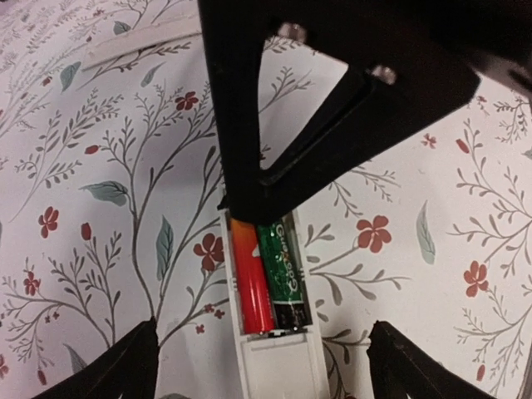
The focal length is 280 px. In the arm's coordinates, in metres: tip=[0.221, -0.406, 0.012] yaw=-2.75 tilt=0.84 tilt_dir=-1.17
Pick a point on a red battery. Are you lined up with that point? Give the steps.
Red battery: at (258, 315)
Going straight down, the gripper lands at: (264, 339)
Error right in the picture ~ -0.002 m
Error up in the picture ~ 0.010 m
Picture right, in the arm's axes = (cos(yaw), sin(yaw)) = (cos(-2.75), sin(-2.75)) = (-0.924, -0.382)
Picture up, in the arm's axes = (-sin(yaw), cos(yaw)) = (0.382, -0.924)
Move = error right * picture right + error up * picture up = -0.002 * (-0.924, -0.382) + 0.010 * (0.382, -0.924) = (0.006, -0.008) m
Target = tip + move = (0.221, -0.406) + (0.006, -0.008) = (0.227, -0.414) m
Length of the move = sqrt(0.006**2 + (-0.008)**2) = 0.010 m
Lined up (within 0.02 m)? 0.010 < 0.02, so yes
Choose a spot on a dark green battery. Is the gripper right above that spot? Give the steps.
Dark green battery: at (283, 278)
Going straight down, the gripper lands at: (264, 339)
Error right in the picture ~ 0.006 m
Error up in the picture ~ 0.022 m
Picture right, in the arm's axes = (cos(yaw), sin(yaw)) = (cos(-2.75), sin(-2.75)) = (-0.924, -0.382)
Picture up, in the arm's axes = (-sin(yaw), cos(yaw)) = (0.382, -0.924)
Move = error right * picture right + error up * picture up = 0.006 * (-0.924, -0.382) + 0.022 * (0.382, -0.924) = (0.003, -0.023) m
Target = tip + move = (0.221, -0.406) + (0.003, -0.023) = (0.224, -0.429) m
Length of the move = sqrt(0.003**2 + (-0.023)**2) = 0.023 m
Lined up (within 0.02 m)? 0.023 >= 0.02, so no
